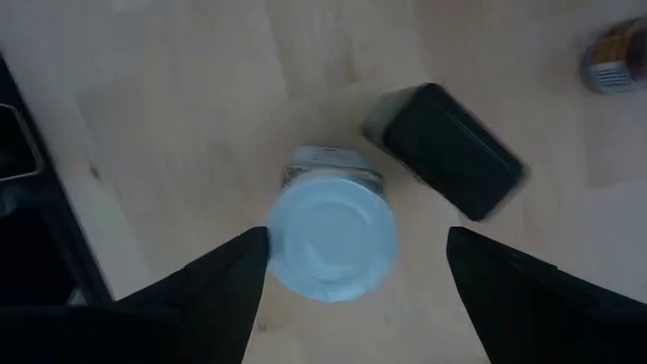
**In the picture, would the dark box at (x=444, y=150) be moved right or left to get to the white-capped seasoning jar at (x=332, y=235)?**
left

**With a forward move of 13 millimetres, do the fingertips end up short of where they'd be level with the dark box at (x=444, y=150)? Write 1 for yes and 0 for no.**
1

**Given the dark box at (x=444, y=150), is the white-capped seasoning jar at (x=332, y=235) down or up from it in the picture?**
down

